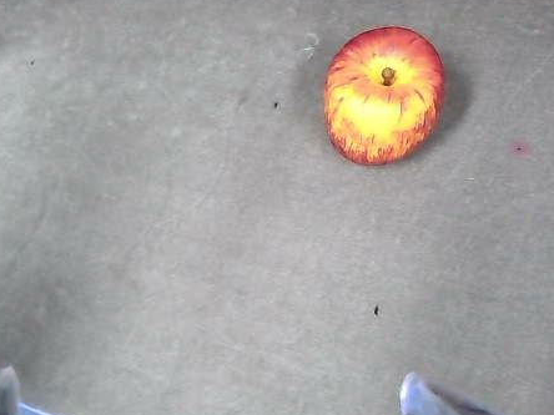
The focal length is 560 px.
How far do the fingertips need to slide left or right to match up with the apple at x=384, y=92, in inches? 3.7 inches right
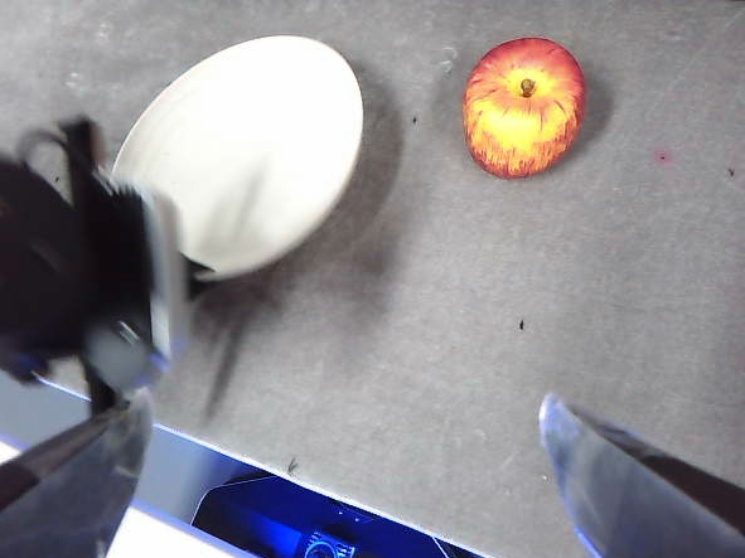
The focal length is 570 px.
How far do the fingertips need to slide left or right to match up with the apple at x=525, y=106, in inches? 3.7 inches right
